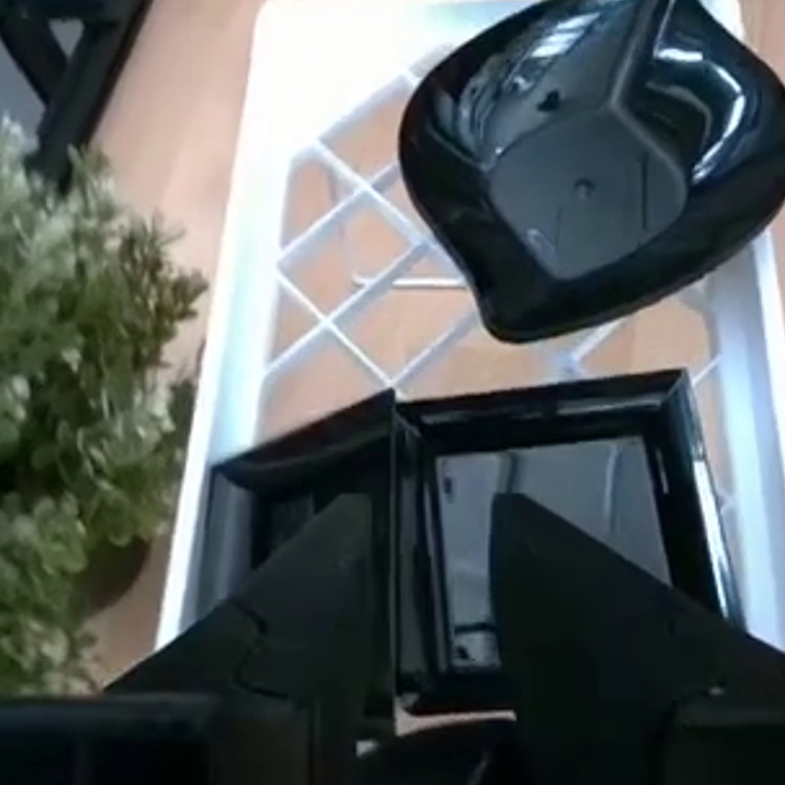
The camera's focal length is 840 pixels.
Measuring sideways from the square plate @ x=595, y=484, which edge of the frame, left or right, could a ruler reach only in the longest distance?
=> left
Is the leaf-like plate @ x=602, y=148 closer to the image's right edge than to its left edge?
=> yes
